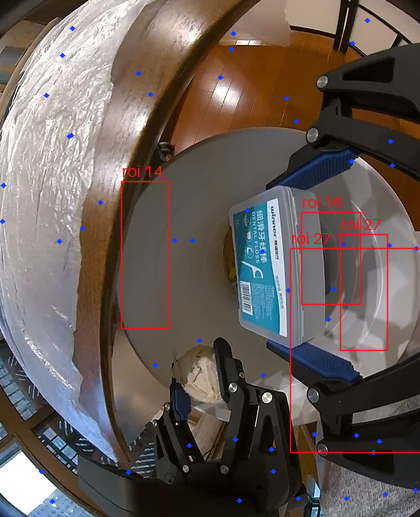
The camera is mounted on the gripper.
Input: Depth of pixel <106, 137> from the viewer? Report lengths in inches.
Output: Its depth is about 3.0 inches.
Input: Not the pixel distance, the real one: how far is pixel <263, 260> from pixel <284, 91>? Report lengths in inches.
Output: They're about 40.9 inches apart.
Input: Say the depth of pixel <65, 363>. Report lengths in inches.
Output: Roughly 5.2 inches from the viewpoint.
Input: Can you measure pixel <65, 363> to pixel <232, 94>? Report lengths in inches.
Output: Just about 44.4 inches.
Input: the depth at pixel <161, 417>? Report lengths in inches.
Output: It's about 5.3 inches away.
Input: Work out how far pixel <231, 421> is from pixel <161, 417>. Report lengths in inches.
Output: My estimate is 3.1 inches.
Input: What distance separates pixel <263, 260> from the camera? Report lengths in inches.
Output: Pixel <263, 260> sits about 4.1 inches away.
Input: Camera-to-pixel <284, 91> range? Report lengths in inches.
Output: Its depth is about 27.8 inches.
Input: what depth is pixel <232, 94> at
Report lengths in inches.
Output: The camera is 30.9 inches from pixel <232, 94>.
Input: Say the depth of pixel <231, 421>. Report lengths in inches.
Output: I'd say 3.6 inches.
